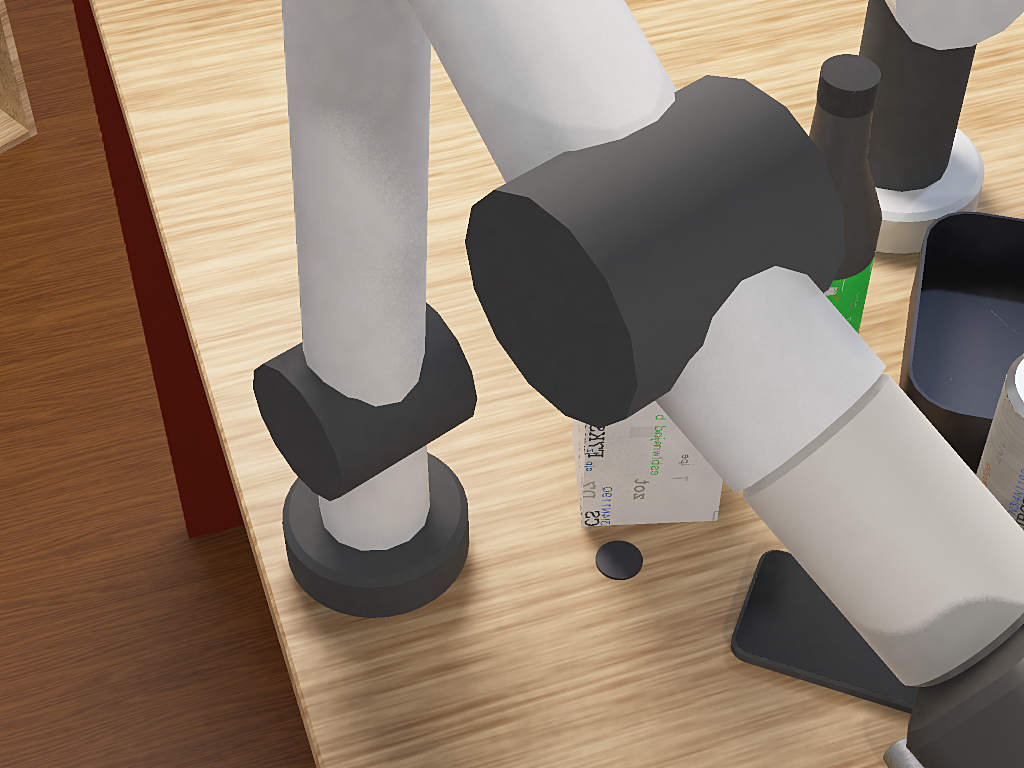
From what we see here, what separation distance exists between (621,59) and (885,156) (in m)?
0.62

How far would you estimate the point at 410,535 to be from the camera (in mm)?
932

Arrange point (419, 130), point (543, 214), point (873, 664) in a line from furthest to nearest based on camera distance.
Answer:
1. point (873, 664)
2. point (419, 130)
3. point (543, 214)

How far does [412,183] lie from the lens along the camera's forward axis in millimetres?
745

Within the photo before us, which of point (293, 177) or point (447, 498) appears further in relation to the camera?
point (447, 498)

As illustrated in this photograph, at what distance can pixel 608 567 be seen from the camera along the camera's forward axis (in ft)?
3.16

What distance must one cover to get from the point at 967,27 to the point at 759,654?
1.250 feet

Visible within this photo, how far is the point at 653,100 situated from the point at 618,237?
0.06 meters

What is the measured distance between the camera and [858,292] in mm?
969

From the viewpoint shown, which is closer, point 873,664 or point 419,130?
point 419,130

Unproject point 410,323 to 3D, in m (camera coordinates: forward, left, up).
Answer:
(0.814, 0.047, 0.028)

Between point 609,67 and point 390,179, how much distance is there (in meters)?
0.23

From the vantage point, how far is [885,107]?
3.546 feet

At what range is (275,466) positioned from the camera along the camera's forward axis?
1013 mm

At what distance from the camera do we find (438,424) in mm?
872

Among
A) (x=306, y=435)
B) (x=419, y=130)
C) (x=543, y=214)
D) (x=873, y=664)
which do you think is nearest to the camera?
(x=543, y=214)

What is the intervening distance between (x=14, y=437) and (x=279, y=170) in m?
0.98

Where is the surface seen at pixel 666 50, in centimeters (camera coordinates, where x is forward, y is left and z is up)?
(127.8, -11.1, 24.0)

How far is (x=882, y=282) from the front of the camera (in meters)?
1.12

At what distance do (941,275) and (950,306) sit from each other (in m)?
0.03

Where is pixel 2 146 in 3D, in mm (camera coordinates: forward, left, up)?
(2392, 688, 320)

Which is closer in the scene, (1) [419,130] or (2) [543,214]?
(2) [543,214]

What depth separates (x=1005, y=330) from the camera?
108.3cm
